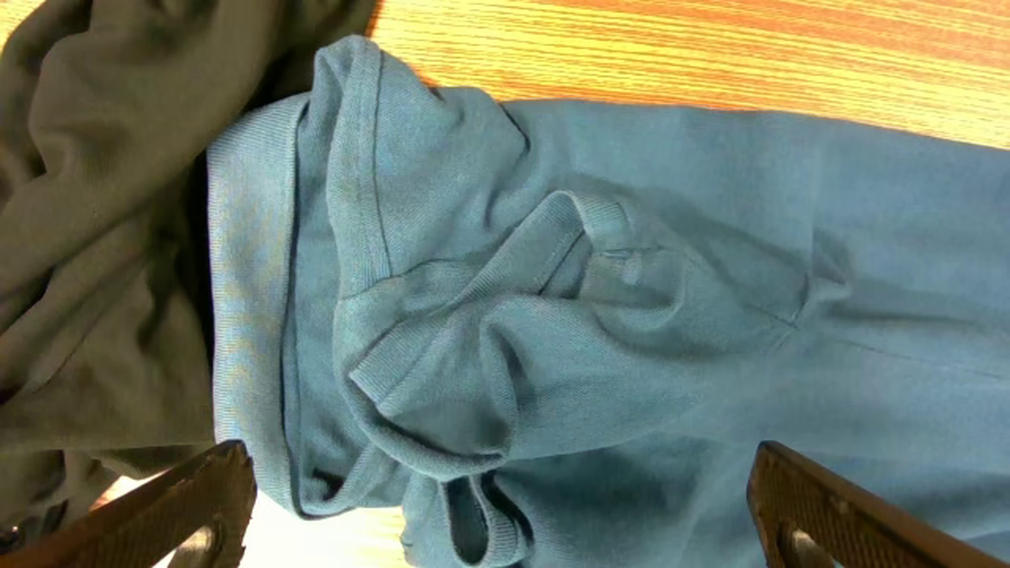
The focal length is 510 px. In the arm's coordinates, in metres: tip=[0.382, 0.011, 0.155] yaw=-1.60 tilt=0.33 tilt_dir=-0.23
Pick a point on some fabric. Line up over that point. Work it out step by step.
Fabric: at (559, 294)
Spot straight below the gripper: (483, 320)
Error right in the picture ≈ 0.036 m
Error up in the picture ≈ 0.011 m
Picture right, in the arm's axes = (cos(yaw), sin(yaw)) = (cos(-1.60), sin(-1.60)) = (-0.029, -1.000)
Picture up, in the arm's axes = (-sin(yaw), cos(yaw)) = (1.000, -0.029)
Move = error right × picture right + error up × picture up = 0.036 × (-0.029, -1.000) + 0.011 × (1.000, -0.029) = (0.010, -0.036) m
New position = tip + move = (0.382, 0.011) + (0.010, -0.036) = (0.392, -0.025) m
Length of the move = √(0.010² + (-0.036)²) = 0.037 m
Lined up to begin with (within 0.02 m)? 0.037 ≥ 0.02, so no
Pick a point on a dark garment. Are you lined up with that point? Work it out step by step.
Dark garment: at (131, 76)
Spot straight below the gripper: (483, 320)
Error right in the picture ≈ -0.142 m
Error up in the picture ≈ 0.100 m
Picture right, in the arm's axes = (cos(yaw), sin(yaw)) = (cos(-1.60), sin(-1.60)) = (-0.029, -1.000)
Picture up, in the arm's axes = (-sin(yaw), cos(yaw)) = (1.000, -0.029)
Move = error right × picture right + error up × picture up = -0.142 × (-0.029, -1.000) + 0.100 × (1.000, -0.029) = (0.104, 0.139) m
New position = tip + move = (0.382, 0.011) + (0.104, 0.139) = (0.486, 0.150) m
Length of the move = √(0.104² + 0.139²) = 0.174 m
Lined up (within 0.02 m)? 0.174 ≥ 0.02, so no
